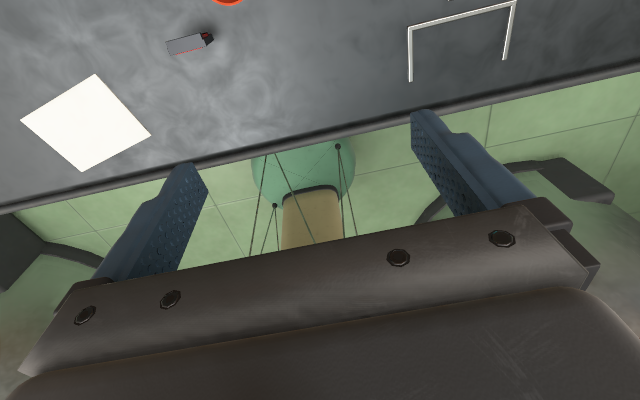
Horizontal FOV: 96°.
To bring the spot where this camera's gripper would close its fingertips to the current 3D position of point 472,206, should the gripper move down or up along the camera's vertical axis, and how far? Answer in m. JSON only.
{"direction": "down", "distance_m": 0.026}

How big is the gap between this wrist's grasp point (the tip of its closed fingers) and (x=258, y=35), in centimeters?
43.0

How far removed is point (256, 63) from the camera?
513mm

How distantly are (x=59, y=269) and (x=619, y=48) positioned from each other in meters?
2.579

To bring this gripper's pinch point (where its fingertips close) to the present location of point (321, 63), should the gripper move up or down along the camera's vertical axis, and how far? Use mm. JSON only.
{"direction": "up", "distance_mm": 220}

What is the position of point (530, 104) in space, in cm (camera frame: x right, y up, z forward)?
(108.0, 49.0, 149.3)

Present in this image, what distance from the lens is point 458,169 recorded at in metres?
0.099

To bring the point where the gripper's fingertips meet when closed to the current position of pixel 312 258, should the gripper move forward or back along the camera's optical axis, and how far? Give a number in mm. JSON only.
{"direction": "back", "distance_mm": 86}

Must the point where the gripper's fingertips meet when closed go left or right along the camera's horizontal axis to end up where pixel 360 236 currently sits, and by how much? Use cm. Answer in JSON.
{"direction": "right", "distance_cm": 1.8}

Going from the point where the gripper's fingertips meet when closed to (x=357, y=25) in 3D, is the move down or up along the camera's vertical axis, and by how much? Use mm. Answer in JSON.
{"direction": "up", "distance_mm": 268}

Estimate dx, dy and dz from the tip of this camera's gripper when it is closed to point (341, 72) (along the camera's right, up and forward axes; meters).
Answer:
(0.048, 0.209, 0.380)

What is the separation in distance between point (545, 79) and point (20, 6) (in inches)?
35.59

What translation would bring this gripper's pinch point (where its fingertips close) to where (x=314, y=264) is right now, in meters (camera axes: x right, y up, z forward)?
(0.008, -0.038, -0.087)

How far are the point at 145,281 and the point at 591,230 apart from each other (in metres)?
1.717

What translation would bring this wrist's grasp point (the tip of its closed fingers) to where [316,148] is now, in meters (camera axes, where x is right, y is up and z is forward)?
(-0.007, 0.212, 1.178)

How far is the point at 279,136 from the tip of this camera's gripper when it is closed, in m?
0.469

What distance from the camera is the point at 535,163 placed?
167.5 centimetres

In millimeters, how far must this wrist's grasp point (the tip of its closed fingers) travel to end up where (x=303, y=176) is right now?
1270

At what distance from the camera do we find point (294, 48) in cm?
50.2

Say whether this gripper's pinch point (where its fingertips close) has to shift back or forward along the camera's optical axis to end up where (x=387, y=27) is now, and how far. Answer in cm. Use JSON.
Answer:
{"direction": "forward", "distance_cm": 34.1}
